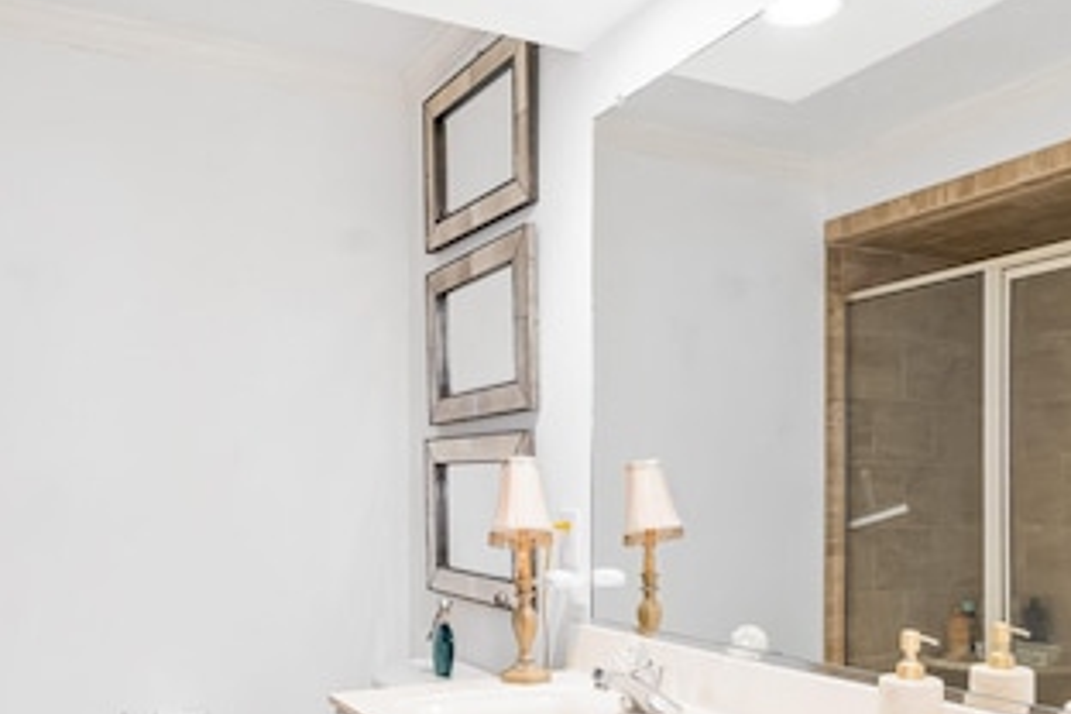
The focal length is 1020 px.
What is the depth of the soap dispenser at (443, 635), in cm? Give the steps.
Edges: (440, 601), (444, 679)
Physical size ≈ 19.6 cm
Size in pixels = √((444 - 440)² + (679 - 601)²) = 78 px
Distance = focal length · physical size / size in pixels = 1020 · 19.6 / 78 = 256.3 cm
